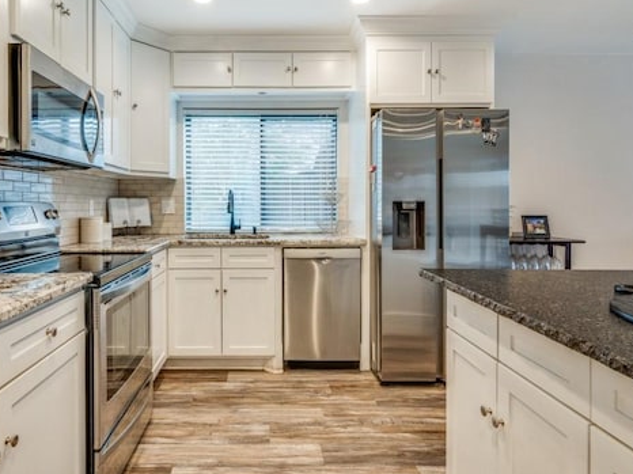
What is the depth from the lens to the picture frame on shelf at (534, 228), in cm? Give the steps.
Edges: (521, 226), (549, 226)
True size parallel to the image plane ≈ 22.7 cm
Size in the image = 549 − 521 = 28 px
Focal length ≈ 410 px
Depth = focal length × true size ÷ size in the image = 410 × 22.7 ÷ 28 = 332.4 cm
